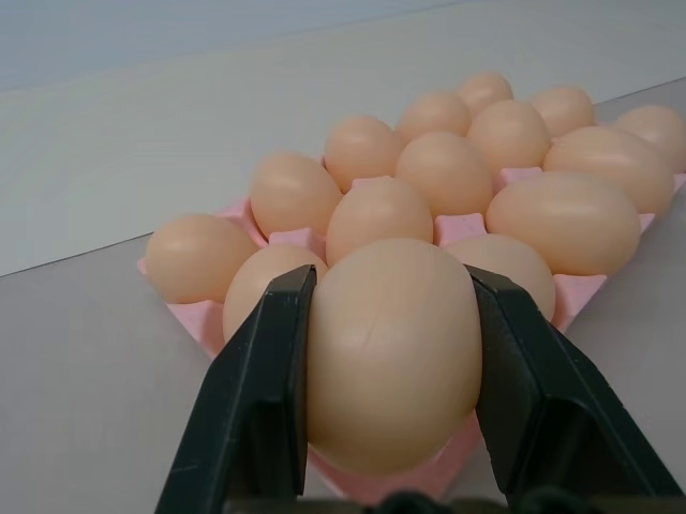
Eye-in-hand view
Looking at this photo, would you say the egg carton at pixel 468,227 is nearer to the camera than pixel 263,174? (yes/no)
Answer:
yes
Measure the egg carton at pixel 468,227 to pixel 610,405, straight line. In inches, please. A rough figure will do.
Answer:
4 inches
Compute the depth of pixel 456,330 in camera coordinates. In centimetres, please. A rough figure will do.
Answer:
8 centimetres
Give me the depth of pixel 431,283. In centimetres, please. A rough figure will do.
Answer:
8 centimetres
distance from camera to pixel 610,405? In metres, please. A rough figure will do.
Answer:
0.06 metres
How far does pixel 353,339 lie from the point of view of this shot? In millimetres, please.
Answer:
74 millimetres
